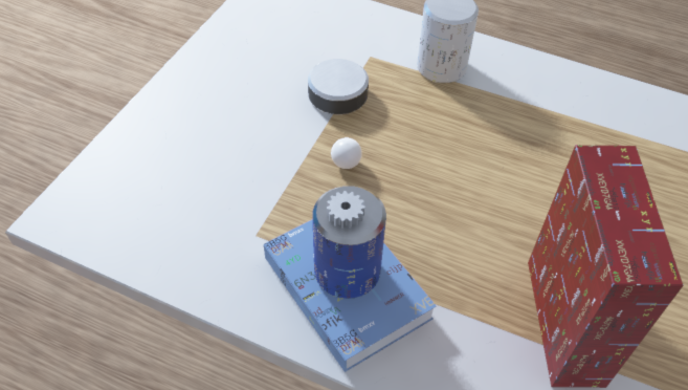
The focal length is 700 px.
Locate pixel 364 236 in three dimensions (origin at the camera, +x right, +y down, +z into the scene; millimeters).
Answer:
(20, 40, 682)

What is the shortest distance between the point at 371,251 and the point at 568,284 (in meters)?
0.195

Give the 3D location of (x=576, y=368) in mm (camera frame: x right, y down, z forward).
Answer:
(232, 173, 697)

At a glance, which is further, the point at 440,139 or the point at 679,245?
the point at 440,139

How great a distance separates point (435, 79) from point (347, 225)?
40.6 cm

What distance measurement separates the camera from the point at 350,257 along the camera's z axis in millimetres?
697

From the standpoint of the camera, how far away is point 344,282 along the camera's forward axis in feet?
2.408

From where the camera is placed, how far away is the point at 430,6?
959 mm

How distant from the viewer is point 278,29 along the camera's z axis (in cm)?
109.8

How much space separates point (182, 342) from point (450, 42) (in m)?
0.870

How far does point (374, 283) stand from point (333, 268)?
0.210 feet

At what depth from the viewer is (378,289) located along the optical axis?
0.771 meters

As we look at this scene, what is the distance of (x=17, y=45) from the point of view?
2058 millimetres

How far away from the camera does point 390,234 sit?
855 millimetres

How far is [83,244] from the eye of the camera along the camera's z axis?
838 millimetres

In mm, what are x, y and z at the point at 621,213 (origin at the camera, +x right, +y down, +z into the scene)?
(245, 16, 620)

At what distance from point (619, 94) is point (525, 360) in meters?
0.464

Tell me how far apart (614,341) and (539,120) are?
0.410m

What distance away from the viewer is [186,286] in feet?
2.637
